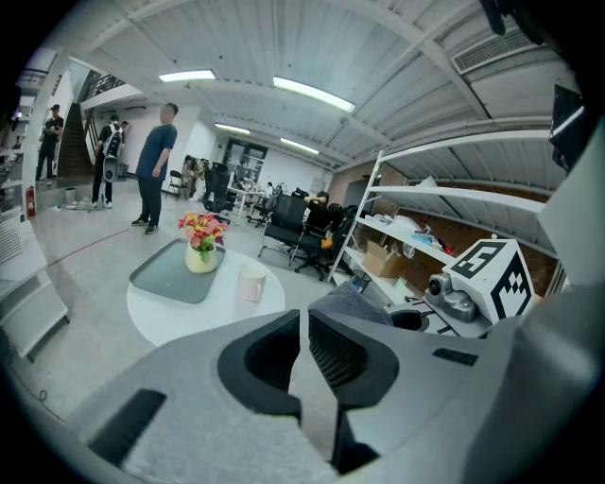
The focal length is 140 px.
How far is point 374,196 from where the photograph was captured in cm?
190.6

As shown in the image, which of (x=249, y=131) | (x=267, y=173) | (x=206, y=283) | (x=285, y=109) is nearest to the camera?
(x=206, y=283)

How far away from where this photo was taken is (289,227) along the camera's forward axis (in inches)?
85.24

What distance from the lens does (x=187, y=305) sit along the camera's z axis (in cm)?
28.1

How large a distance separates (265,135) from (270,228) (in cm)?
406.0

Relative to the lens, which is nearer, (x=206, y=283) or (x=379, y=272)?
(x=206, y=283)

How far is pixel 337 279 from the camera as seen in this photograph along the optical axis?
1.848 m

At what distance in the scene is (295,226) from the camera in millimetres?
2155

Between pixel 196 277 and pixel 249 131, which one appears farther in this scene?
pixel 249 131

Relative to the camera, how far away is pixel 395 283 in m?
1.114

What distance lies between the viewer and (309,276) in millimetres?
1978

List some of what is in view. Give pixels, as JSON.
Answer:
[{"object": "standing person", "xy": [156, 161]}]

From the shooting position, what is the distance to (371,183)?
5.392 feet

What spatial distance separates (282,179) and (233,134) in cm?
265.1

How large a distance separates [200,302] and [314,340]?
13.94 inches

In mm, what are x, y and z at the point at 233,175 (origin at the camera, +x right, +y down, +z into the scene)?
(-1404, -1317, 2592)

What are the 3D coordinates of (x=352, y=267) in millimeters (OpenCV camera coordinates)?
(921, 497, 2565)

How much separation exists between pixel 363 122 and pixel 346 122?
441mm
